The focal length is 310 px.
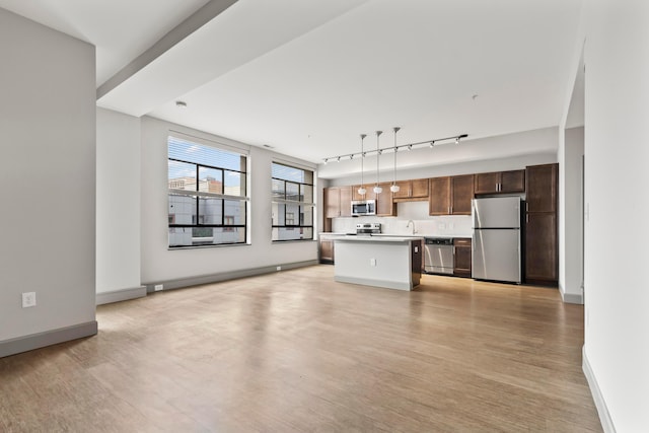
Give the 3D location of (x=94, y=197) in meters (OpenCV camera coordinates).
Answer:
(-2.36, -0.20, 3.19)

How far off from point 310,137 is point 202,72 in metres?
3.13

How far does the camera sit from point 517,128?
18.8 ft

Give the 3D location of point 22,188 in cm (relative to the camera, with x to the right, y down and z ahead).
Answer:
(-265, -25, 273)

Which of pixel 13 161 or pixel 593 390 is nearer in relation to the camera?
pixel 593 390

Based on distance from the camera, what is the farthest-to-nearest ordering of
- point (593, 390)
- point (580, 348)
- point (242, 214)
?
point (242, 214)
point (580, 348)
point (593, 390)

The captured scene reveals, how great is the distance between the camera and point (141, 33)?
2.92 meters

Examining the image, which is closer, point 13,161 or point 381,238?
point 13,161

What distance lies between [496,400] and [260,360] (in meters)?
1.69

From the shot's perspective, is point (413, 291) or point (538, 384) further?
point (413, 291)

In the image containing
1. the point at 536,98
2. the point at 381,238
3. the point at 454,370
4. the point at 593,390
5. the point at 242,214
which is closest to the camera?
the point at 593,390

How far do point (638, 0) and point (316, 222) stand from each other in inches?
317

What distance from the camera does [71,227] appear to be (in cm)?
302

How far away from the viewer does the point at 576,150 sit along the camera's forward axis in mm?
4293

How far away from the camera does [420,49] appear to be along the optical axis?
10.1 feet

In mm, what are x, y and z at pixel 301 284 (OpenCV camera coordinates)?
(-421, 1255, 5742)

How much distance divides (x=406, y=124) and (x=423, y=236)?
277 cm

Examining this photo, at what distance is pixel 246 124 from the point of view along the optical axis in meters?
5.41

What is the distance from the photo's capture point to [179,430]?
64.7 inches

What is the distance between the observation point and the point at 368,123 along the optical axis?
533 centimetres

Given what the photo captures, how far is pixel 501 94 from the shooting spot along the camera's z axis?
421 cm

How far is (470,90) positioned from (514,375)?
10.9ft

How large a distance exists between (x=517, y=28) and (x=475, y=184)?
4.38 meters
